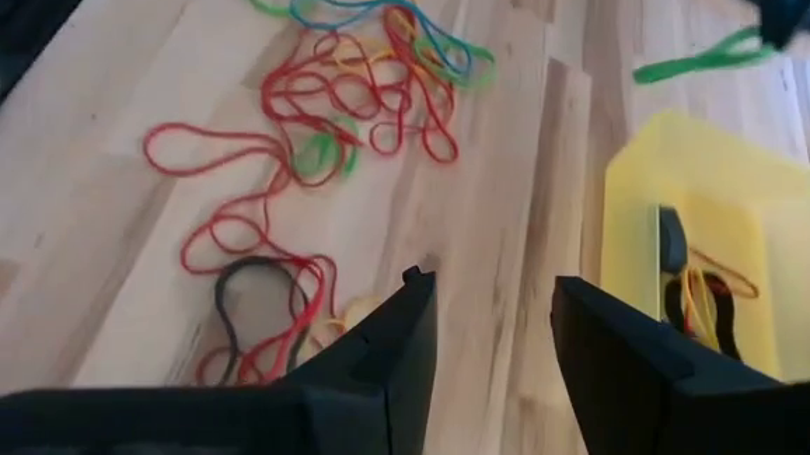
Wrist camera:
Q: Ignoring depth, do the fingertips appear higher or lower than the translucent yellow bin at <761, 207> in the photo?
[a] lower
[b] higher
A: [a] lower
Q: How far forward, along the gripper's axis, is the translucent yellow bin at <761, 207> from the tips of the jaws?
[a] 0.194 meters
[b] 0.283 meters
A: [b] 0.283 meters
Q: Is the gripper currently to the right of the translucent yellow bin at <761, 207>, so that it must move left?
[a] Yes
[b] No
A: [b] No
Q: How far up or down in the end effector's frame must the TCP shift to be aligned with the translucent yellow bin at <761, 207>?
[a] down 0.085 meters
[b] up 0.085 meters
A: [a] down 0.085 meters
